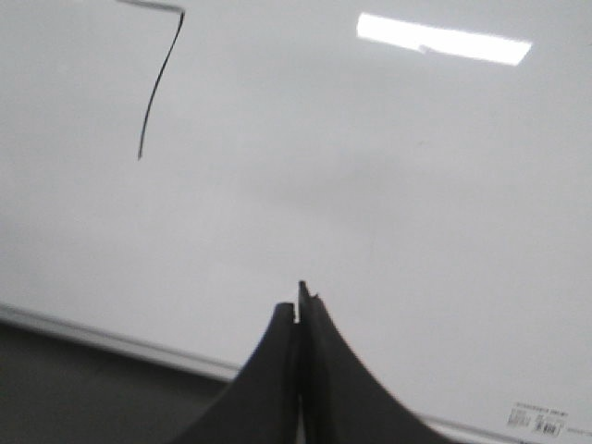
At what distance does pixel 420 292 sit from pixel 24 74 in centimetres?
40.2

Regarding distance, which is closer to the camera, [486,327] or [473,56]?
[473,56]

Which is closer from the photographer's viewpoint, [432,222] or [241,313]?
[432,222]

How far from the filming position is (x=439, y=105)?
349mm

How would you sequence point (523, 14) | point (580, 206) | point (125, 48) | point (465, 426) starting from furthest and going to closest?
point (465, 426) > point (125, 48) > point (580, 206) > point (523, 14)

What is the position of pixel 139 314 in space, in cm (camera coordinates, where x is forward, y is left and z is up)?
(46.7, 15.7, -10.6)

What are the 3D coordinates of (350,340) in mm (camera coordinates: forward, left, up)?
(432, -54, -122)

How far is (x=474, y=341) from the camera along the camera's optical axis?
1.339 feet

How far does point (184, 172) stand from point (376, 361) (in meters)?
0.251

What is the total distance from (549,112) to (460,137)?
0.063 metres

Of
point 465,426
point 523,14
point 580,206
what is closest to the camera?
point 523,14

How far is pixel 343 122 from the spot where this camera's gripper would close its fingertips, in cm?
27.4

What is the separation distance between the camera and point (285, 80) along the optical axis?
365 mm

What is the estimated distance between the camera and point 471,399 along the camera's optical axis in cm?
42.9

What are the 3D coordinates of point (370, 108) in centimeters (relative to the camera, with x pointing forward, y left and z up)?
(36.0, -6.1, 8.1)

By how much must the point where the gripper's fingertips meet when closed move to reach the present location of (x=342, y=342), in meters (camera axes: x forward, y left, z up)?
(-0.026, -0.007, 0.006)

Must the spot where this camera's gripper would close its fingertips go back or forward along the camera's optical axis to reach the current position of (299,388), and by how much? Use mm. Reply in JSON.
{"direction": "back", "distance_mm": 29}

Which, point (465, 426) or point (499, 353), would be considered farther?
point (465, 426)

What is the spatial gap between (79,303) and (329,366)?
1.516 feet

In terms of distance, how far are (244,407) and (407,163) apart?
0.322 meters

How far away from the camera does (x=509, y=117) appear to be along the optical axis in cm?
34.3

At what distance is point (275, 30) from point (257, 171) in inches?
4.51

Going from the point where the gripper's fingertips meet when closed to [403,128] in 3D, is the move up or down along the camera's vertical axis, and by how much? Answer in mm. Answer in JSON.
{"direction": "up", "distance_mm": 98}

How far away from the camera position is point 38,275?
475 millimetres

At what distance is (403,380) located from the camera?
43.5 centimetres

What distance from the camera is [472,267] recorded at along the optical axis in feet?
1.267

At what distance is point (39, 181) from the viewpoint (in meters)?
0.442
